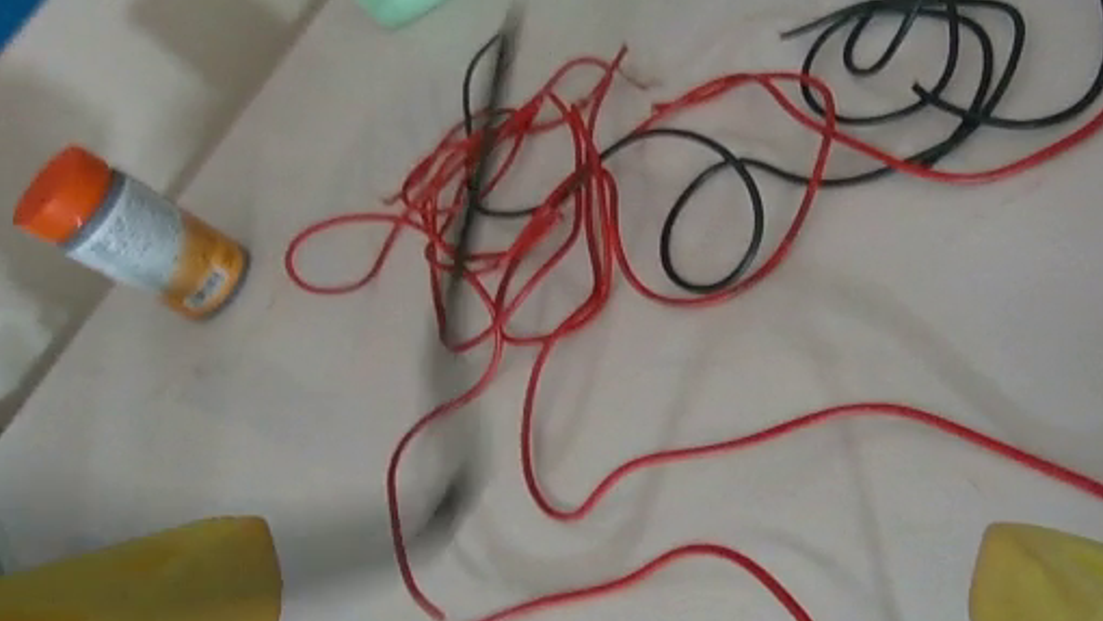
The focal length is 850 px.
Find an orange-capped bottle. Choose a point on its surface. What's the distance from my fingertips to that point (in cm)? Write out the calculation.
Where the fingertips would meet: pixel (626, 563), depth: about 9.4 cm
Orange-capped bottle: pixel (133, 234), depth: about 44.6 cm
Ahead = object depth - fingertip depth = 44.6 - 9.4 = 35.2 cm
Right of the fingertips: about -25.6 cm
Down from the fingertips: about -4.7 cm
Straight-line distance = sqrt(ahead^2 + right^2 + down^2) = sqrt(35.2^2 + (-25.6)^2 + (-4.7)^2) = 43.8 cm
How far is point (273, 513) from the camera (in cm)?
37.6
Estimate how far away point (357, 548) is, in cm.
33.8
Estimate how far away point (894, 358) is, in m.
0.259
